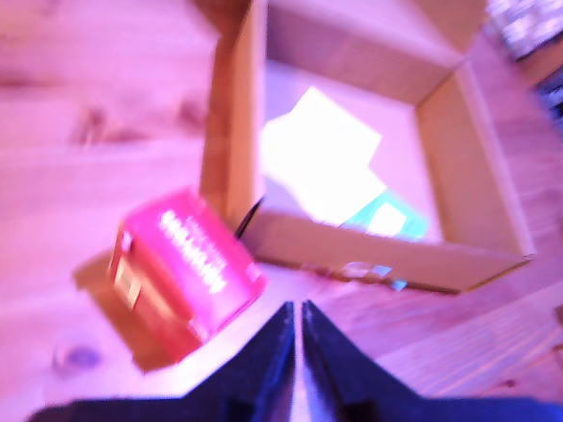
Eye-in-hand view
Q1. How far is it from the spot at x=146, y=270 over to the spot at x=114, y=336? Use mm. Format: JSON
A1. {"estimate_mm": 60}

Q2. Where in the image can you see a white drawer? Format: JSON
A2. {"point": null}

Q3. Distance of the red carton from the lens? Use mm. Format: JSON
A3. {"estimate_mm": 191}

